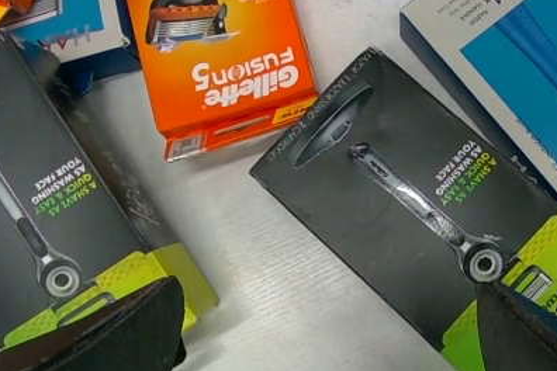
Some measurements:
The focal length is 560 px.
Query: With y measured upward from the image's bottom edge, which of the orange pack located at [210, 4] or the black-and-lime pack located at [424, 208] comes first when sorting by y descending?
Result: the orange pack
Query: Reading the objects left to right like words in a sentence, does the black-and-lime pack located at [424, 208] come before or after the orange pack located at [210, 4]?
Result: after
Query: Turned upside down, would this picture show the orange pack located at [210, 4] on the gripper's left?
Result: no
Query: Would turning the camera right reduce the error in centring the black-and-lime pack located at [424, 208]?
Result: yes
